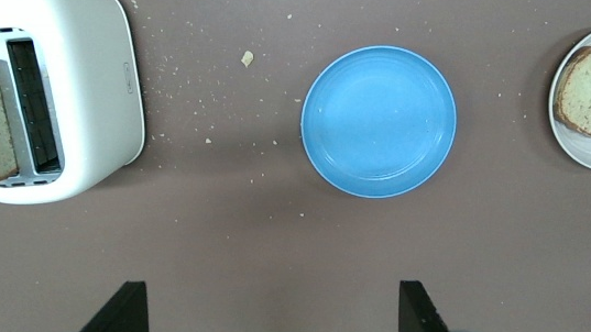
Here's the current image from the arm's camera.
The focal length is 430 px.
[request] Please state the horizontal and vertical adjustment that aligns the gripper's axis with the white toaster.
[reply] 19.9cm to the left, 8.1cm up
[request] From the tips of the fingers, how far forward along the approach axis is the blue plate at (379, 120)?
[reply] approximately 40.4cm
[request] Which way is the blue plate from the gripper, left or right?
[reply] right
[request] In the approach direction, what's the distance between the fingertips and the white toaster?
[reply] approximately 26.1cm
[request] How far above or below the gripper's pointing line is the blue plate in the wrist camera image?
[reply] 3.8cm up
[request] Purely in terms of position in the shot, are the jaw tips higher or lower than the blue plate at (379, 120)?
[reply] lower
